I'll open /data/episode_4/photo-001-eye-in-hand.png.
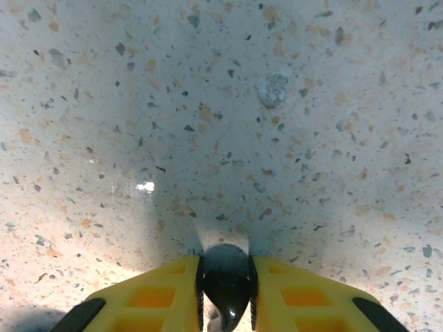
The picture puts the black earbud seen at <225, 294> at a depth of 8.5 cm.
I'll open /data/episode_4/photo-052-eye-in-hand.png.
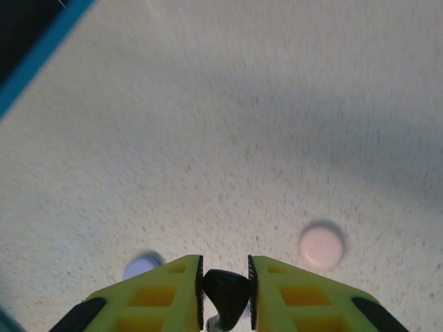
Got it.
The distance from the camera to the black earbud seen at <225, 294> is 8.9 cm.
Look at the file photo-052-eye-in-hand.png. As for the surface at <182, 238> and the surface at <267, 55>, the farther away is the surface at <267, 55>.
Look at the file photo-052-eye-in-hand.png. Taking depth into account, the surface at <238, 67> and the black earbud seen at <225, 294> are 40.0 cm apart.
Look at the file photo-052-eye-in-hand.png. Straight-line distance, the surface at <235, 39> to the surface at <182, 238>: 33.4 cm.
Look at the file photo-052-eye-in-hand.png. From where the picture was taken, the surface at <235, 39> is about 45.4 cm away.
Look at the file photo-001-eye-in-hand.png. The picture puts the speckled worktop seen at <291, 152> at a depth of 7.6 cm.
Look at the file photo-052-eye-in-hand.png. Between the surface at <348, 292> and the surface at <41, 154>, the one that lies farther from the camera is the surface at <41, 154>.
